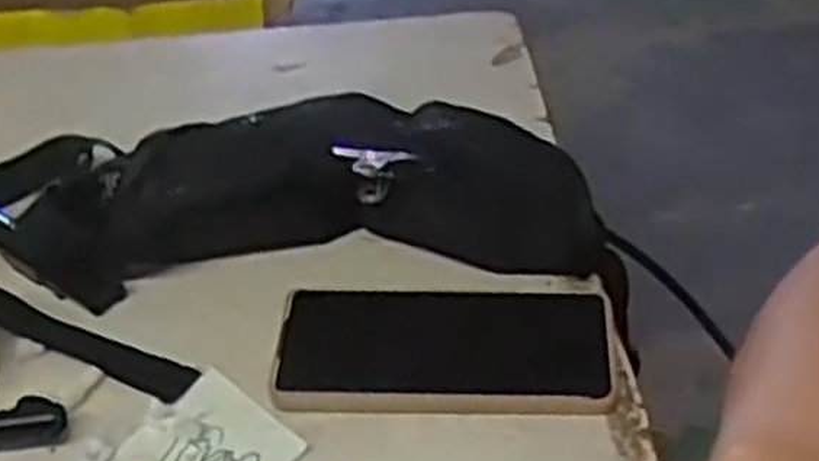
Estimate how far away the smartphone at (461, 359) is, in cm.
54.2
